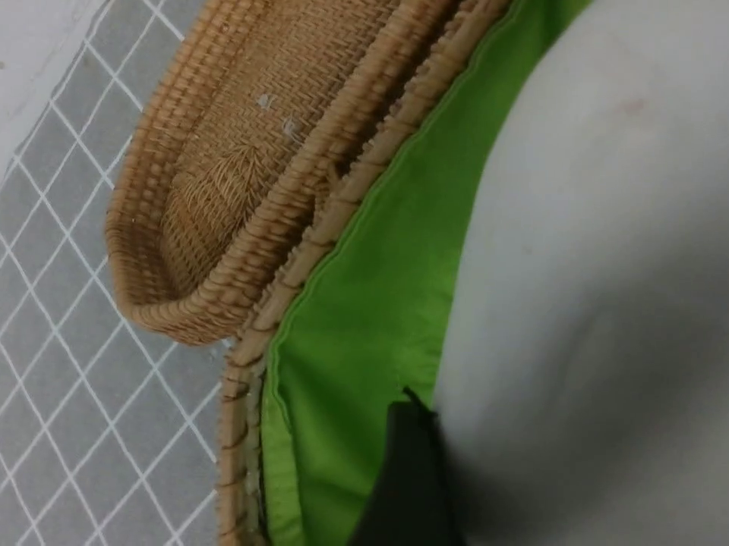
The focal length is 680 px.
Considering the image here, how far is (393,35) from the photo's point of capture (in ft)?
0.745

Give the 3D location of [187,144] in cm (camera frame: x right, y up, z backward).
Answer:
(-10.5, 7.7, -40.5)

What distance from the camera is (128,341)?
0.413 m

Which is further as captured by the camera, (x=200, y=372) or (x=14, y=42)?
(x=14, y=42)

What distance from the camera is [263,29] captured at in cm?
38.5

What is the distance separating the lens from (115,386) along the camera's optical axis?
1.362 ft

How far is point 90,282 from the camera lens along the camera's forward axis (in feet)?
1.453

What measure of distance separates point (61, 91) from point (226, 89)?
17.3cm

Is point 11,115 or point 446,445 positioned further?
point 11,115

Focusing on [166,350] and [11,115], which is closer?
[166,350]

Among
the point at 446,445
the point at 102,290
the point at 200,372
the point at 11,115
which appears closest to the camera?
the point at 446,445

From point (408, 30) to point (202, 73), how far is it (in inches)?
8.22

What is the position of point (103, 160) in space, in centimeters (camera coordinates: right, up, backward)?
(-17.6, 7.6, -45.7)

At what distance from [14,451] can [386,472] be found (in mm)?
460

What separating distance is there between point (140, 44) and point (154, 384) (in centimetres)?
22.6

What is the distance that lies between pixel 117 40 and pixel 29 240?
6.15 inches

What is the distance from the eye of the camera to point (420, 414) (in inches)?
4.21

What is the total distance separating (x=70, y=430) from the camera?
43.5 cm

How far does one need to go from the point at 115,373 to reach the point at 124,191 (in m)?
0.113

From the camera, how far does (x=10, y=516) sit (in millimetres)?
461

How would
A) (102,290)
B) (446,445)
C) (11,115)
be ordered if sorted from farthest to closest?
(11,115) → (102,290) → (446,445)

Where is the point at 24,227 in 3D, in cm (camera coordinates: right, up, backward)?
(-25.0, 3.3, -49.5)

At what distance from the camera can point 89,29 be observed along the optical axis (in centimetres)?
49.2
